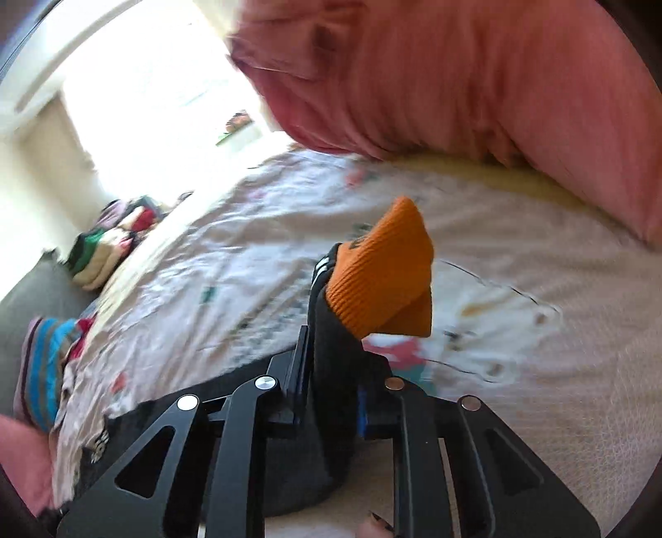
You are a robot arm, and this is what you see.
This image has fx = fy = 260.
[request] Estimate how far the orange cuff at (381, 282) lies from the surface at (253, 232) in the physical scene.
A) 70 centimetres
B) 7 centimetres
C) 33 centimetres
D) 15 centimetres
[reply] C) 33 centimetres
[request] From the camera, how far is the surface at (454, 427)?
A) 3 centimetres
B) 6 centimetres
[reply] B) 6 centimetres
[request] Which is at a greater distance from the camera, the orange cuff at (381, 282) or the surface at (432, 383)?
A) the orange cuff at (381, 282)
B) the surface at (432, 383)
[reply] B) the surface at (432, 383)
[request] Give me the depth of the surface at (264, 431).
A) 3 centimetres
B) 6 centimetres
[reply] B) 6 centimetres
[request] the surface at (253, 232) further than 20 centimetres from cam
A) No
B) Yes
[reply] B) Yes
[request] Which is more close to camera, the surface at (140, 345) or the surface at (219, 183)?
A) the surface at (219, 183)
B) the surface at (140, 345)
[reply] B) the surface at (140, 345)
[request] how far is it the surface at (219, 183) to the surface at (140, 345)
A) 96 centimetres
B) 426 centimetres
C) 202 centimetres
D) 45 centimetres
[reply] A) 96 centimetres
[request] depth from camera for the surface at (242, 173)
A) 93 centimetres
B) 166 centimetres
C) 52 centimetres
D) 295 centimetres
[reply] A) 93 centimetres
